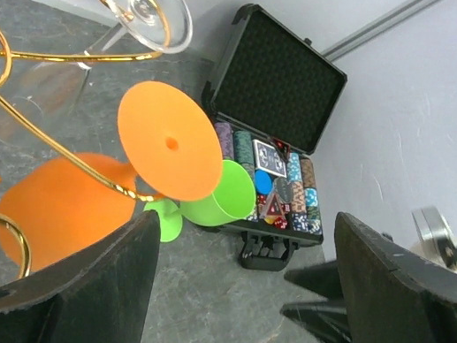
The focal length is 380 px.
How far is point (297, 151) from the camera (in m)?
0.872
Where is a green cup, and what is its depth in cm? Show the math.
Pixel: (226, 206)
Edge pixels: (198, 224), (248, 175)
Size in the image = √((248 − 198)² + (224 − 175)²) = 70 px
Real size ≈ 9.8 cm
Distance from the camera = focal length × real size ÷ size in the image = 380 × 9.8 ÷ 70 = 53.2 cm
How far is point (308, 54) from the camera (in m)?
0.805
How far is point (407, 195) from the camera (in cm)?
84.1
